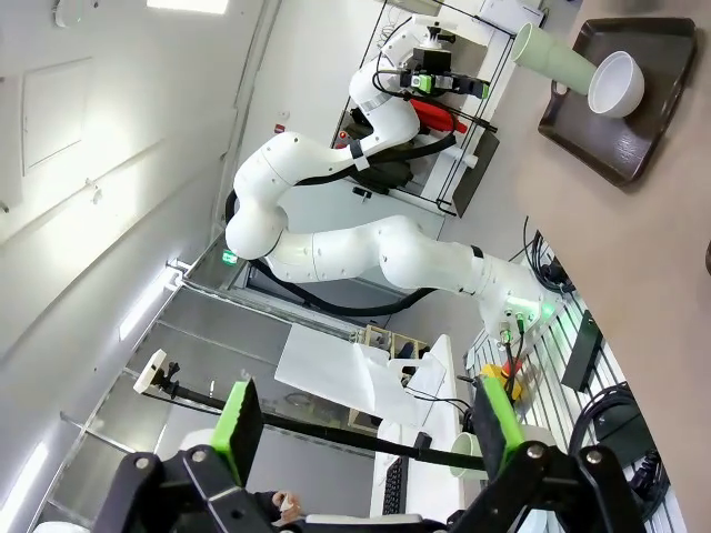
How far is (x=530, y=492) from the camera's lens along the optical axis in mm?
79

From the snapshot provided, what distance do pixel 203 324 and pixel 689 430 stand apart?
390.7 cm

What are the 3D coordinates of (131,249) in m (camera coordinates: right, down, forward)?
(-1.738, -0.198, 2.731)

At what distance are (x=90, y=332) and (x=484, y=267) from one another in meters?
2.706

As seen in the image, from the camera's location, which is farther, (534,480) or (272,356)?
(272,356)

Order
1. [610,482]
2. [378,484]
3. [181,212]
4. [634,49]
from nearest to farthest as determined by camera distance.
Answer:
[610,482], [634,49], [378,484], [181,212]

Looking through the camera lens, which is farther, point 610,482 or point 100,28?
point 100,28

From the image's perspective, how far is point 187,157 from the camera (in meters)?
3.114

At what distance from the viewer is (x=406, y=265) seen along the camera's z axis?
78.5cm

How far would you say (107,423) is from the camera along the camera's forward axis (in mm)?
2456

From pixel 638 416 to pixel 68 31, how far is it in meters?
2.231

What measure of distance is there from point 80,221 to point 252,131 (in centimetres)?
272.3

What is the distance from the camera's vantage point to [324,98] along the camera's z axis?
13.268 feet

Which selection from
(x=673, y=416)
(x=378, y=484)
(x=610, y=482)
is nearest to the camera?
(x=610, y=482)

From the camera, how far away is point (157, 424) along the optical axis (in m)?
2.672

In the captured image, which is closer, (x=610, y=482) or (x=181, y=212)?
(x=610, y=482)

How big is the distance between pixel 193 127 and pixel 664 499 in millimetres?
3527

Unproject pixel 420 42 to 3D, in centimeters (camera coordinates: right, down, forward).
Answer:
(10.6, -41.2, 62.8)

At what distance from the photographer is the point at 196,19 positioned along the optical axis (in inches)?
89.40

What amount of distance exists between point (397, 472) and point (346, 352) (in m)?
0.429

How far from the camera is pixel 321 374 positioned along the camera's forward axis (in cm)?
102.3

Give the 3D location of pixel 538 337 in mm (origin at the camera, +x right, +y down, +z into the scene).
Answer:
(399, 139, 840)

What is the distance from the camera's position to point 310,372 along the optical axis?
1010 millimetres
